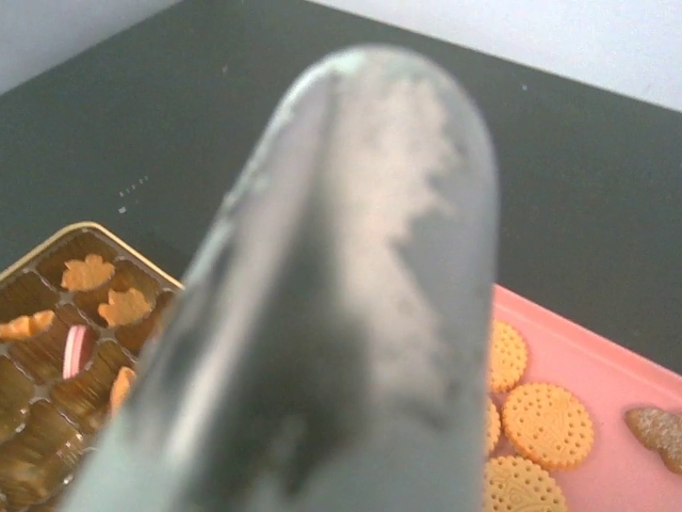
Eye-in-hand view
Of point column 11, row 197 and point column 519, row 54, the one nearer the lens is point column 11, row 197.
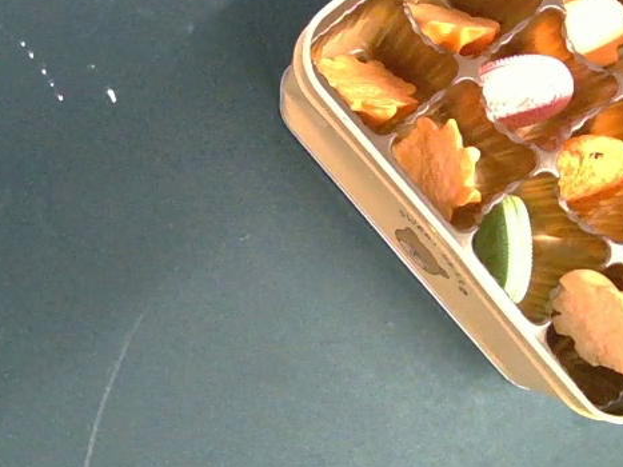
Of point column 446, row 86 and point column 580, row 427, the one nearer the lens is point column 446, row 86.
